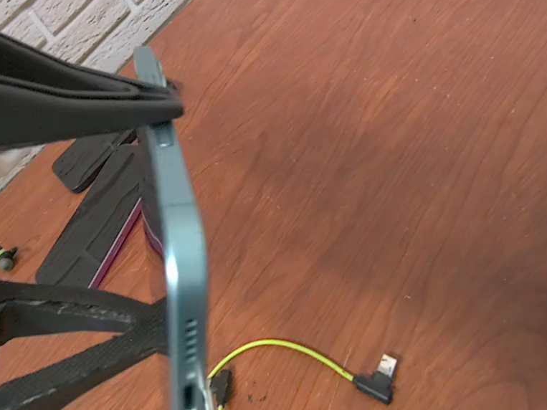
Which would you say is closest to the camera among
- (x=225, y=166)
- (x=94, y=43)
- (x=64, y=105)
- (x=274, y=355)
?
(x=64, y=105)

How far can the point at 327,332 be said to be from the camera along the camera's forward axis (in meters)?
0.276

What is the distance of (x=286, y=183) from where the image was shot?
1.172 feet

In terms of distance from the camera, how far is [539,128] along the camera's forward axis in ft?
1.009

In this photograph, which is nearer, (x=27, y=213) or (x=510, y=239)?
(x=510, y=239)

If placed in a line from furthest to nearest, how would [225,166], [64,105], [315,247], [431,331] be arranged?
[225,166], [315,247], [431,331], [64,105]

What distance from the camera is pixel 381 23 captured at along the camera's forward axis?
0.432 meters

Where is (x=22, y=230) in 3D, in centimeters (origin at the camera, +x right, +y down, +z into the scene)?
(-24.4, 2.2, 44.6)

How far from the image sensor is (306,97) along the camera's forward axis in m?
0.410

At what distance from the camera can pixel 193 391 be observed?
11.2 centimetres

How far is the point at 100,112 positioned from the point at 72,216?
1.119ft

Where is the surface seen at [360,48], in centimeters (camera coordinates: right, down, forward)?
(7.3, -12.8, 42.3)

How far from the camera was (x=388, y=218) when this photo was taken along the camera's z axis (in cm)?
30.7

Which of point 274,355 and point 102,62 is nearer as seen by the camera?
point 274,355

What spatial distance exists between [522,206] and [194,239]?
0.234m

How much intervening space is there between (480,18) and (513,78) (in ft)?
0.244

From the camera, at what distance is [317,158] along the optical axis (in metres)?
0.361

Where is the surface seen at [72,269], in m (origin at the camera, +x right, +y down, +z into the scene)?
(-0.162, 0.048, 0.375)

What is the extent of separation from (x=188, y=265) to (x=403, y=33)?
368 millimetres

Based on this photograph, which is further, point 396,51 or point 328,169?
point 396,51

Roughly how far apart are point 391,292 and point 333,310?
3.4cm

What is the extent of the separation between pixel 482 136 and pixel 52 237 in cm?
35.4

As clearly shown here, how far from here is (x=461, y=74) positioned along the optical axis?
1.178ft
